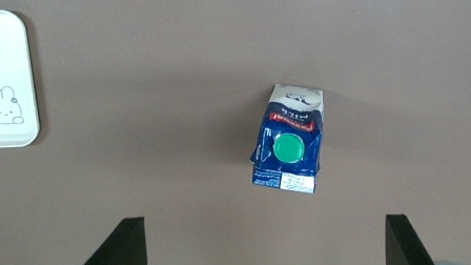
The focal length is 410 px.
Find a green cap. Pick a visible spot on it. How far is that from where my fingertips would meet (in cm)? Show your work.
Where the fingertips would meet: pixel (265, 222), depth ≈ 16.4 cm
Green cap: pixel (288, 145), depth ≈ 44.6 cm
Ahead = object depth − fingertip depth = 44.6 − 16.4 = 28.2 cm
Right of the fingertips ≈ 0.6 cm
Down from the fingertips ≈ 1.8 cm
Total distance = √(ahead² + right² + down²) = √(28.2² + 0.6² + 1.8²) = 28.3 cm
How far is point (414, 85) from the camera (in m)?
0.641
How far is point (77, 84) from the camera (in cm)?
65.1
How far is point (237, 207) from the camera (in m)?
0.678
